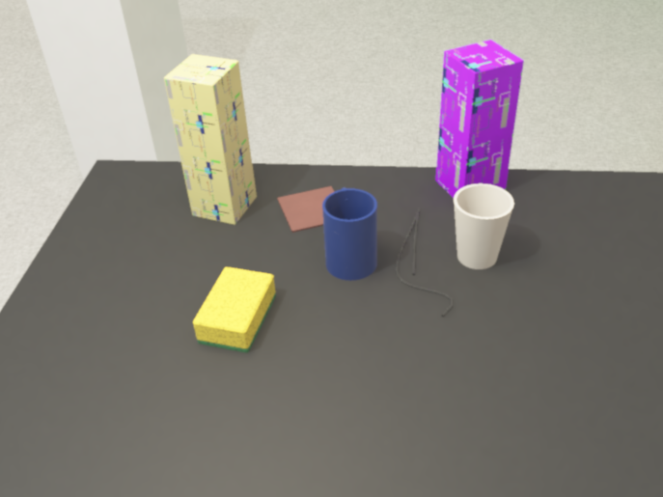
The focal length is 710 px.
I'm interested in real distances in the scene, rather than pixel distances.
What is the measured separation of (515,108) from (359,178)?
0.25 metres

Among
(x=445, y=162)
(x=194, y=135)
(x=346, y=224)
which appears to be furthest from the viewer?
(x=445, y=162)

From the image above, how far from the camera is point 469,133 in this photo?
0.91 metres

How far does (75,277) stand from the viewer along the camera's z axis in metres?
0.91

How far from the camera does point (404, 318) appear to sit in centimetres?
82.8

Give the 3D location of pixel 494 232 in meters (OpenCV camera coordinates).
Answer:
(0.194, -0.020, 0.842)

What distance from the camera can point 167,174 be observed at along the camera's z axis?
1.08 meters

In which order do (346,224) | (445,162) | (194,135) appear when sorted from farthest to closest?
(445,162) → (194,135) → (346,224)

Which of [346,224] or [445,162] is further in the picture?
[445,162]

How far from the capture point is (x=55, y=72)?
1895 mm

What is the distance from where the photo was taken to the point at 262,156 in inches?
95.86

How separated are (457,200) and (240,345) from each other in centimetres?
31.4

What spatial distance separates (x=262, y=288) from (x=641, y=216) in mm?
524

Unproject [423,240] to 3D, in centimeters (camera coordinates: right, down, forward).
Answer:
(12.1, -1.0, 93.5)

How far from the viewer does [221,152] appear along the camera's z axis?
90.4 cm

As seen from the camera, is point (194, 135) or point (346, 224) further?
point (194, 135)

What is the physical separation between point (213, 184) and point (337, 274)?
8.29 inches

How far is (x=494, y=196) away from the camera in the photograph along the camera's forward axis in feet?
2.87

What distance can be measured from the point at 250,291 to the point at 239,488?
0.23m

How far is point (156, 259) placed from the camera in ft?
3.05

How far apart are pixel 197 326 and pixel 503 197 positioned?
1.301 ft

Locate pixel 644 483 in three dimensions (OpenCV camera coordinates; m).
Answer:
(0.289, 0.217, 0.656)
